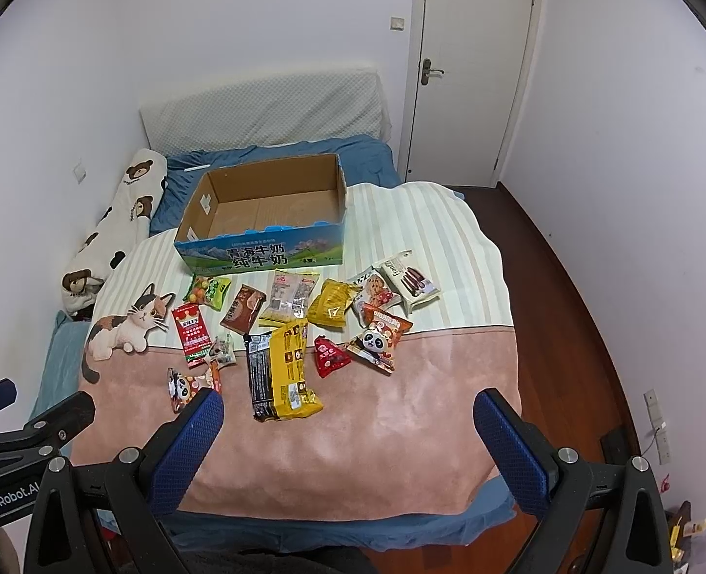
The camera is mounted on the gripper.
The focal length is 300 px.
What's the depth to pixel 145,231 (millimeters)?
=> 1217
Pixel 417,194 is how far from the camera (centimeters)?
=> 92.2
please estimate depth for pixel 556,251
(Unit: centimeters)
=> 177.4
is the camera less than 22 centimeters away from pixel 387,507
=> no
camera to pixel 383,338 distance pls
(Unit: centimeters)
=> 65.2
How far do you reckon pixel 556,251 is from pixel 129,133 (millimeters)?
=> 2981
